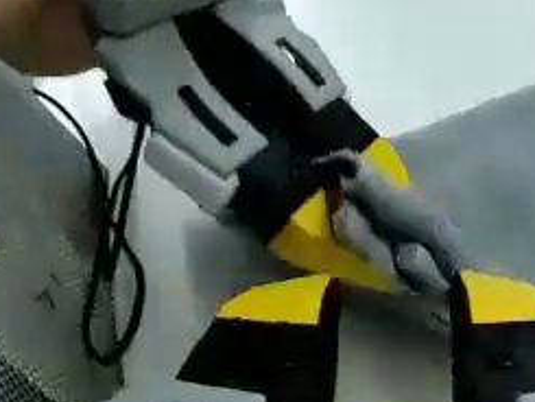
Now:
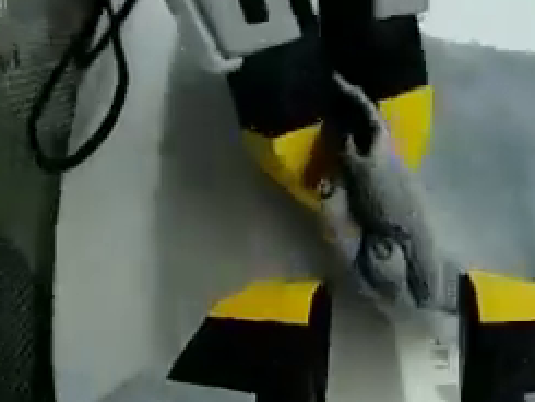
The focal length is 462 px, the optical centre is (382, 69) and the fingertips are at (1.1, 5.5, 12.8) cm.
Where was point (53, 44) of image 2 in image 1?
[79, 261]
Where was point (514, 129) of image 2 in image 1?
[506, 176]
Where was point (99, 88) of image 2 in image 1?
[125, 286]
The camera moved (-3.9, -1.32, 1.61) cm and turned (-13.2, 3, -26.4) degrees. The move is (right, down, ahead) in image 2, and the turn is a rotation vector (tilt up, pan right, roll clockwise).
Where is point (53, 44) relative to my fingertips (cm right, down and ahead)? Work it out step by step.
In image 1: (79, 261)
Lens distortion: too large to triangulate
Estimated depth ≈ 17.8 cm
Right of the camera ≈ -15.6 cm
Down from the camera ≈ -1.2 cm
From the fingertips = (right, down, depth) - fingertips = (-15.6, -1.2, 17.8) - (1.1, 5.5, 12.8) = (-16.7, -6.7, 5.0) cm
Would the fingertips close on that exact spot? no
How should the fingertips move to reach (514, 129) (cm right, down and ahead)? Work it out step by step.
In image 1: (506, 176)
Lens distortion: small
With the camera's turn undone = (506, 176) rotated by (13.2, -3, 26.4) degrees = (443, 107)
Parallax in x = 443 - 514 = -71 px
Pixels from centre = 443 - 382 = 61 px
Depth = (focal length × move right - pixels from centre × move ahead) / parallax = (462 × (-3.9) - 61 × 1.61) / (-71) = (-1801.8 - 98.21) / (-71) = -1900.01 / (-71) = 26.8 cm
Right of the camera ≈ 7.9 cm
Down from the camera ≈ 3.6 cm
From the fingertips = (right, down, depth) - fingertips = (7.9, 3.6, 26.8) - (1.1, 5.5, 12.8) = (6.8, -1.9, 14.0) cm
Would the fingertips close on that exact spot? no
